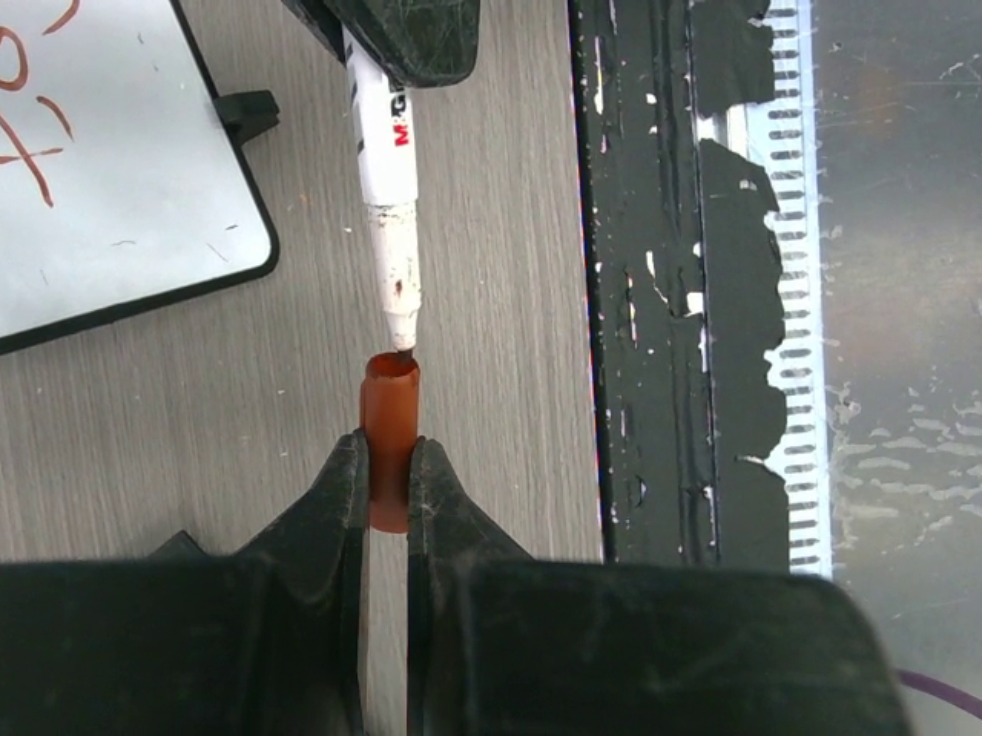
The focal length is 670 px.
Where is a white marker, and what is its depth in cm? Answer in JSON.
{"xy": [381, 103], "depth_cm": 10.5}
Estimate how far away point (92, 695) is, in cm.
3.0
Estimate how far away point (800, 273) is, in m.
0.368
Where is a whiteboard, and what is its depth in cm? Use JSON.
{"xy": [2, 190], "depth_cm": 23.9}
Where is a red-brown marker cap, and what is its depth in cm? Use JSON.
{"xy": [390, 387], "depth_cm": 13.1}
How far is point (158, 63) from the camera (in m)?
0.306
